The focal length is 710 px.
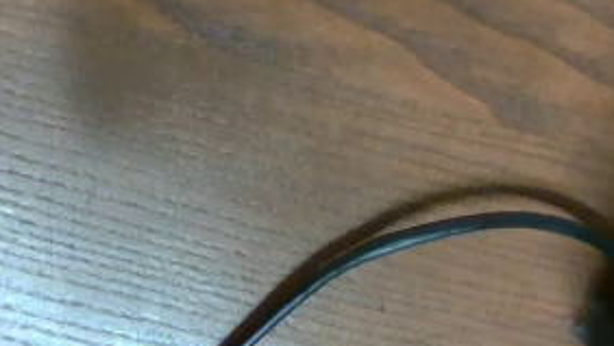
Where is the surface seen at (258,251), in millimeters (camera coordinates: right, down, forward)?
(-14, 21, 194)

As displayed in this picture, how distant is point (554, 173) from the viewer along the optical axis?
209 mm

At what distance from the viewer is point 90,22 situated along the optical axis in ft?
0.56

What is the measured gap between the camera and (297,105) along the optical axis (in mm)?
188

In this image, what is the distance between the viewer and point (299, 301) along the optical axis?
200 millimetres

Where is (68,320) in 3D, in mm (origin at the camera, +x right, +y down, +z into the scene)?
(-64, 40, 187)

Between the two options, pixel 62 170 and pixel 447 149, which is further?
pixel 447 149

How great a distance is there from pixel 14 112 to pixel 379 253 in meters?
0.10

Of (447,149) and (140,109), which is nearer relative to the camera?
(140,109)

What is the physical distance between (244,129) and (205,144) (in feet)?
0.04

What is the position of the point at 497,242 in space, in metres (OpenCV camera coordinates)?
(0.054, 0.020, 0.210)

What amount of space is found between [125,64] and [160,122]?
0.057 ft

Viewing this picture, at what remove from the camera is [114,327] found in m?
0.19

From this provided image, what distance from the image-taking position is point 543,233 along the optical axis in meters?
0.21

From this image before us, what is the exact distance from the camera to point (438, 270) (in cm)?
20.8

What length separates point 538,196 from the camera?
0.21m

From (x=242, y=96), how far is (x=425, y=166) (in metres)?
0.06

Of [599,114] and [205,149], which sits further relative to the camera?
[599,114]

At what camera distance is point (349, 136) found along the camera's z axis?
0.633 feet

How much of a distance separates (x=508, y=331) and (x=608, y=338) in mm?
27

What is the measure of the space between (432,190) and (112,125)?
9.0 centimetres
